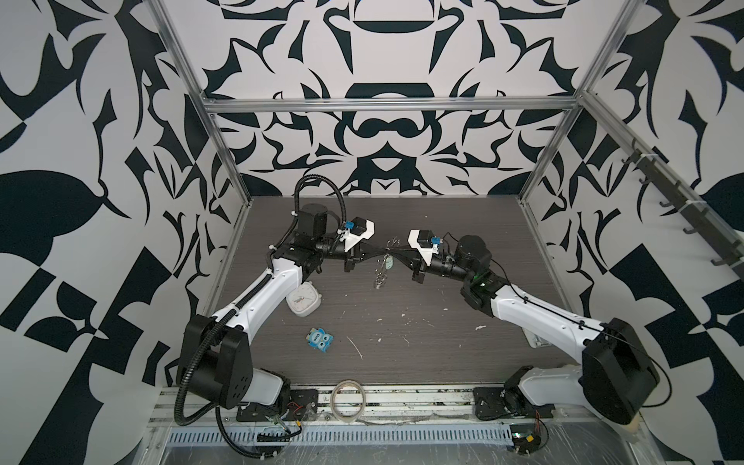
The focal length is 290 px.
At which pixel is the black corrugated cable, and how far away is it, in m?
(210, 412), 0.457 m
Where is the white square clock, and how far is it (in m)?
(305, 302), 0.905 m
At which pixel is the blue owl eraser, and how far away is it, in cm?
(318, 338), 85.0 cm
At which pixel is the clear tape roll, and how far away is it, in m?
(333, 395), 0.749 m
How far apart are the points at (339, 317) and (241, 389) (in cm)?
45.5
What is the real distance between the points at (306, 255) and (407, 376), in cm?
46.0
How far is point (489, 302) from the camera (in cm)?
59.2
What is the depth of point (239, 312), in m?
0.46
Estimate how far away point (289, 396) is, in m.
0.69
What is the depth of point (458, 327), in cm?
88.8
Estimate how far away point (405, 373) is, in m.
0.81
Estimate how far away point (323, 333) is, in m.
0.86
